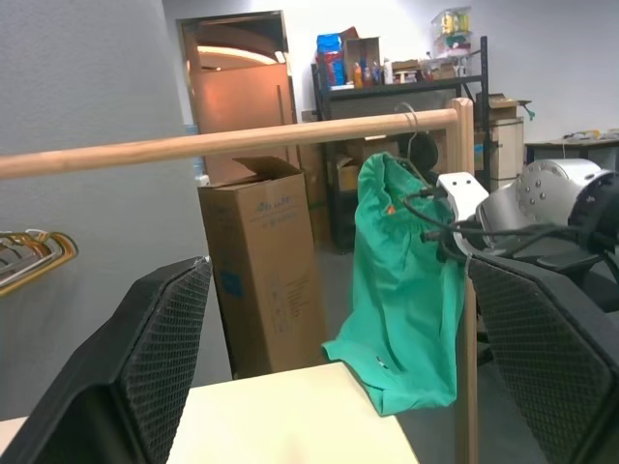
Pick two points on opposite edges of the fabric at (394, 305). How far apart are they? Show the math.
Physical span ≈ 27.3 cm
Edges: (386, 414), (406, 169)
Span in pixels = √((406 − 386)² + (414 − 169)²) = 246 px
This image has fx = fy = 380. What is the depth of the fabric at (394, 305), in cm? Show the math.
Depth = focal length × physical span ÷ span in pixels = 380 × 27.3 ÷ 246 = 42.2 cm
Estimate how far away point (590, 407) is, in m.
0.06
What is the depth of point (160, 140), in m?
0.47
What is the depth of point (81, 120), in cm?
66.0
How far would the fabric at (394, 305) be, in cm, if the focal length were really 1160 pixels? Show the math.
Depth = focal length × physical span ÷ span in pixels = 1160 × 27.3 ÷ 246 = 128.7 cm
